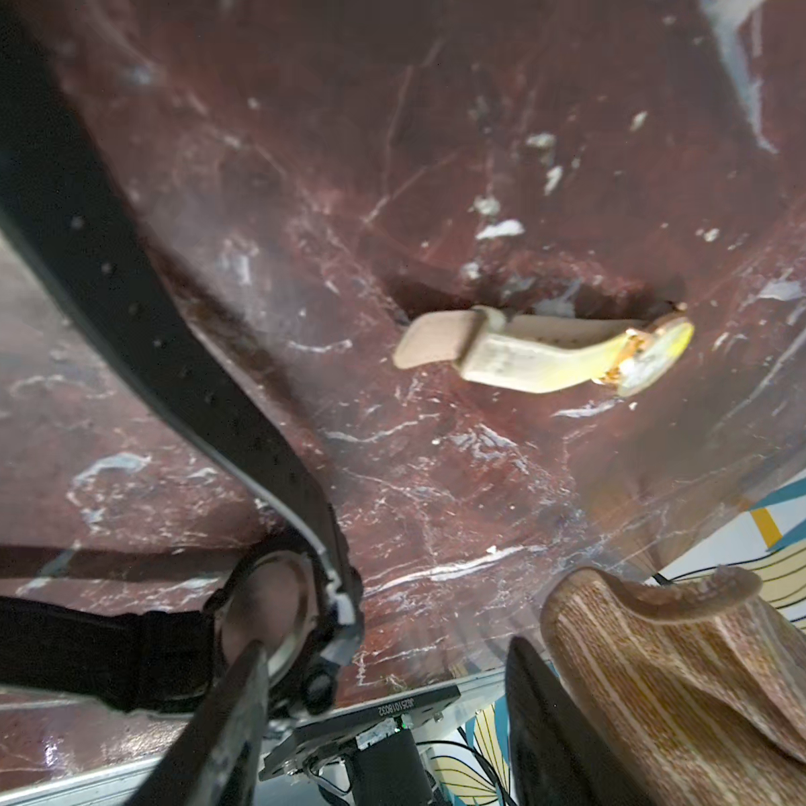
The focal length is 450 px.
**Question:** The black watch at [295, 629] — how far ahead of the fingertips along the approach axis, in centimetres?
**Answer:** 2

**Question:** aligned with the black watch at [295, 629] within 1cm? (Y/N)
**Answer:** N.

